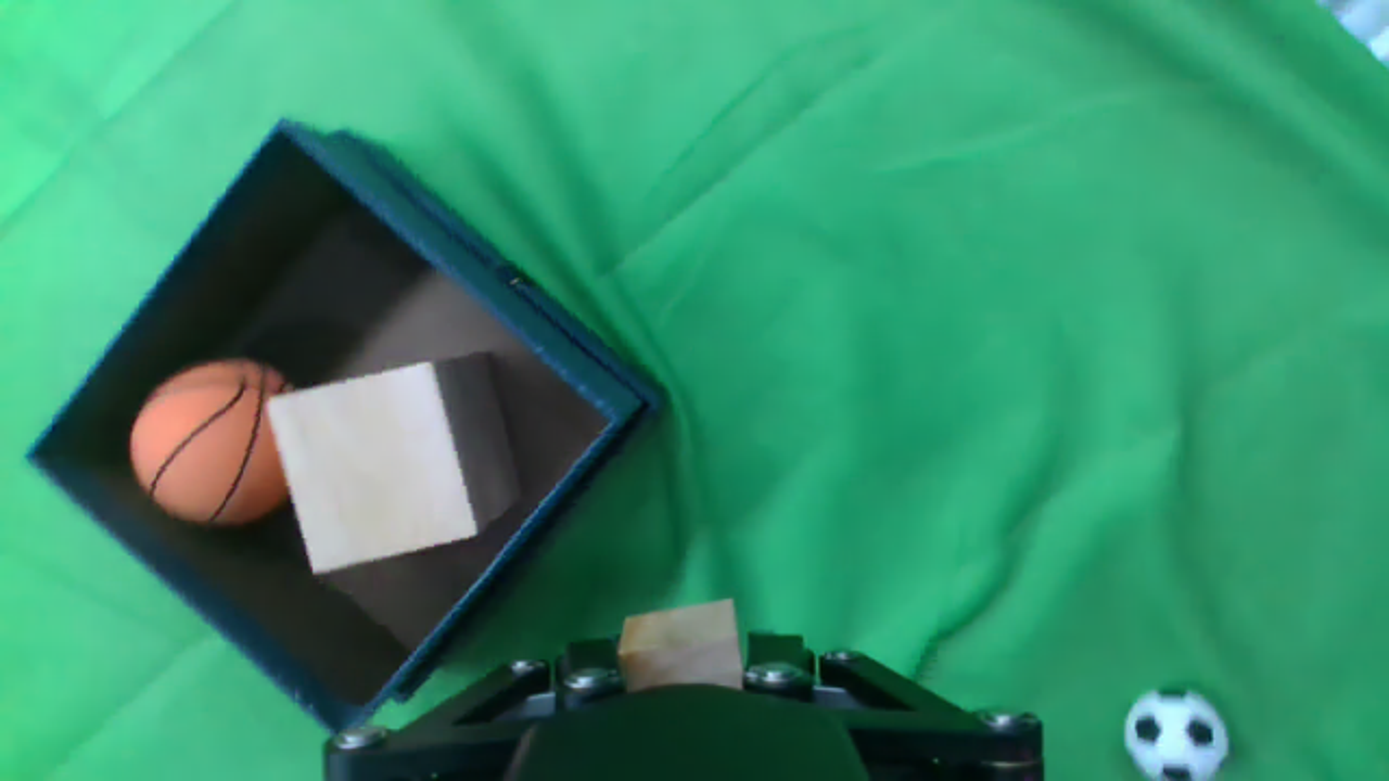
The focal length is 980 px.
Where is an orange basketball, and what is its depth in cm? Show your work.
Location: (205, 458)
Edge pixels: (209, 365), (209, 523)
Apparent size = 523 - 365 = 158 px
Actual size ≈ 5.8 cm
Distance = focal length · actual size / apparent size = 980 · 5.8 / 158 = 36.0 cm
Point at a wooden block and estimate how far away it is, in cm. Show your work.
Location: (393, 445)
Edge pixels: (292, 486), (505, 436)
Apparent size = √((505 - 292)² + (486 - 436)²) = 219 px
Actual size ≈ 7.9 cm
Distance = focal length · actual size / apparent size = 980 · 7.9 / 219 = 35.4 cm
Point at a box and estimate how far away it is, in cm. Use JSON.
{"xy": [335, 280], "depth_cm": 38.6}
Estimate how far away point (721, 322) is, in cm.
38.2
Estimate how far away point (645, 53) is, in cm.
37.2
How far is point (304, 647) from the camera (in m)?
0.35
